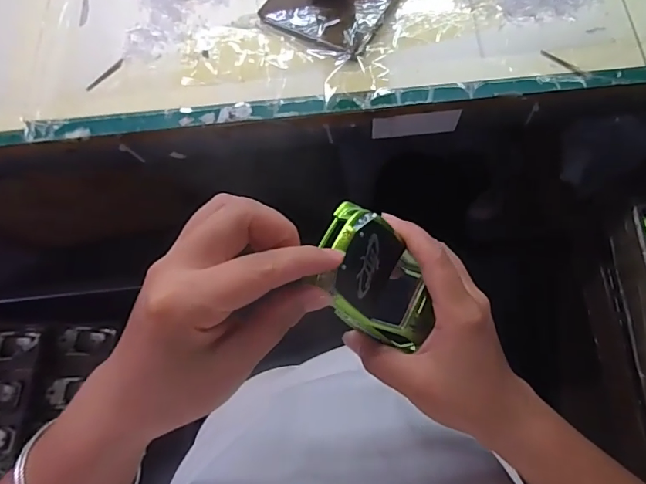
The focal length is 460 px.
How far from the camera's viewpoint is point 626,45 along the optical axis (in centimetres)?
34.2

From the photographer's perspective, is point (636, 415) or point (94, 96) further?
point (636, 415)

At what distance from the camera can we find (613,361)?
1.715 feet

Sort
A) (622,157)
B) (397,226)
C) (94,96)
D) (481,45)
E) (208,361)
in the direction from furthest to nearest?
(622,157)
(94,96)
(481,45)
(397,226)
(208,361)

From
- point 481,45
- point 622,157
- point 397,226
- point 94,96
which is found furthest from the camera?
point 622,157

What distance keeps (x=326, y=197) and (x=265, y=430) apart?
0.312 metres

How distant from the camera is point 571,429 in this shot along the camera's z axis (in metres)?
0.279

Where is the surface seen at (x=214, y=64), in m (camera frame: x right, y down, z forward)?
(-0.091, -0.156, 0.395)

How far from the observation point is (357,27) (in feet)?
1.226

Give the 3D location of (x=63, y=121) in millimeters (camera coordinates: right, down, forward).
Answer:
(-211, -103, 403)

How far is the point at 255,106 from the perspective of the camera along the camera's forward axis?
380 mm

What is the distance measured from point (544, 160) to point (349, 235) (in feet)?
2.481

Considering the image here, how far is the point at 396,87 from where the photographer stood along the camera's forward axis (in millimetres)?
364

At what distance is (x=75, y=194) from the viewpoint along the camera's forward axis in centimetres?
97.2

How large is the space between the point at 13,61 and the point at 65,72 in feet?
0.167

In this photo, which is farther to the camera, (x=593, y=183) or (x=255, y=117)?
(x=593, y=183)

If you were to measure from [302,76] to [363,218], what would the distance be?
0.201m

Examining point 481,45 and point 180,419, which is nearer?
point 180,419

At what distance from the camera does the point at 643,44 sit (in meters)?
0.340

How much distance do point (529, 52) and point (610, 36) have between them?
0.247 ft

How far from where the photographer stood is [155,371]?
7.77 inches

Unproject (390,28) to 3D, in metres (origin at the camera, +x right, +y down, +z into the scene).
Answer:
(0.061, -0.188, 0.375)
